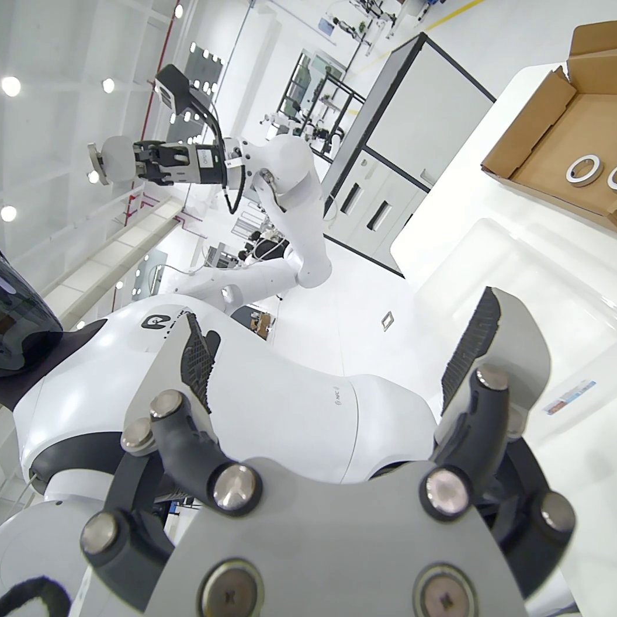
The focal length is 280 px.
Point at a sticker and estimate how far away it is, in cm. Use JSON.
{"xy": [575, 392], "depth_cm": 33.2}
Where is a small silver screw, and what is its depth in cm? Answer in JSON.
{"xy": [234, 487], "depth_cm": 5.5}
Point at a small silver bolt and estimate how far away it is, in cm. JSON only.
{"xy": [99, 532], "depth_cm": 5.7}
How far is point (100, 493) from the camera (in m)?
0.282
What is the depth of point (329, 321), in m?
2.922
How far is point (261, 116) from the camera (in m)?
4.548
